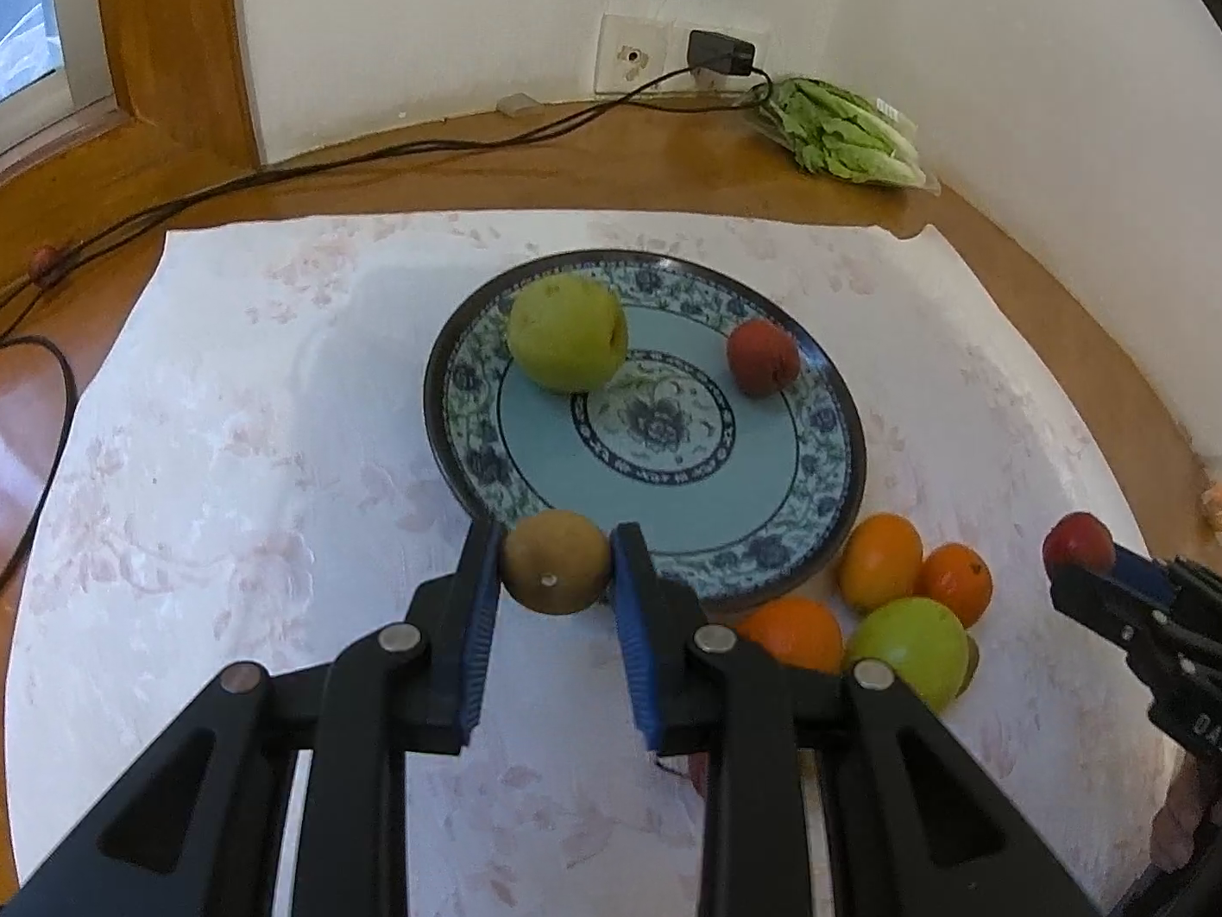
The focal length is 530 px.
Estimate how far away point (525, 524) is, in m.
0.11
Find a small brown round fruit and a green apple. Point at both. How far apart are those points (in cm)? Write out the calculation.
Small brown round fruit: at (554, 566), depth ≈ 10.6 cm
Green apple: at (569, 332), depth ≈ 18.0 cm
Offset across the image ≈ 5.9 cm
Depth offset = 18.0 - 10.6 = 7.4 cm
Total distance = sqrt(offset across the image^2 + depth offset^2) = sqrt(5.9^2 + 7.4^2) = 9.5 cm
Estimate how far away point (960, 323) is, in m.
0.28
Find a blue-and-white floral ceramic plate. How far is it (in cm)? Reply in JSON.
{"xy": [741, 491], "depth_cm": 18.5}
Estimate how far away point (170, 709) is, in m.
0.11
